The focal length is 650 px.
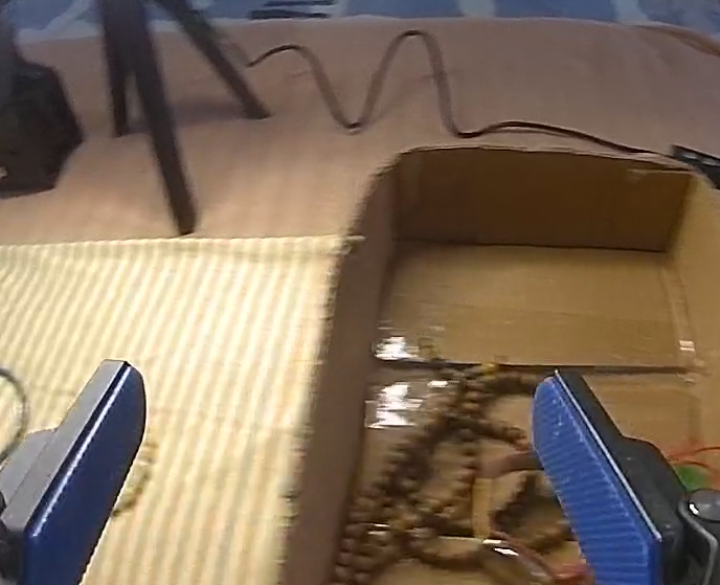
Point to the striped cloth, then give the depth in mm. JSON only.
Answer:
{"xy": [171, 309], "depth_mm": 341}

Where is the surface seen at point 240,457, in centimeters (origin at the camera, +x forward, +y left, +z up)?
(28.5, 5.4, -7.7)

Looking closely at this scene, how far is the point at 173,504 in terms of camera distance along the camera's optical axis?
27.3cm

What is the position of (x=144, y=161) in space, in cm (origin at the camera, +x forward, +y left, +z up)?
(43.1, 15.2, 9.0)

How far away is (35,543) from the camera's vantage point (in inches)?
2.81

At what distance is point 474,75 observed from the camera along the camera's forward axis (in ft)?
1.50

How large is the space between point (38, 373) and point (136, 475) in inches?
3.56

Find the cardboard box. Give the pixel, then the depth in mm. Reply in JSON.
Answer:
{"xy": [369, 267], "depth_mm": 305}

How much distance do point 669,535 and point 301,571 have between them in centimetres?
15.9

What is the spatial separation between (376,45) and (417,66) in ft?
0.16

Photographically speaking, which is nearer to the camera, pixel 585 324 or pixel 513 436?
pixel 513 436

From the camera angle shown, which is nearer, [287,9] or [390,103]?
[390,103]

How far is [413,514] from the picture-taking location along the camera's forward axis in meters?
0.25

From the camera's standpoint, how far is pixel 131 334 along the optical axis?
332 millimetres

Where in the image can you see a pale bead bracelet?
(134,492)

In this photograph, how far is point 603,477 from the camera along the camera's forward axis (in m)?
0.09

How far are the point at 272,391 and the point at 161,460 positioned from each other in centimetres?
6.3

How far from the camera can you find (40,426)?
0.30 metres

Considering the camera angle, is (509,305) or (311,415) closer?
(311,415)

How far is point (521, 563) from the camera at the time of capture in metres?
0.23
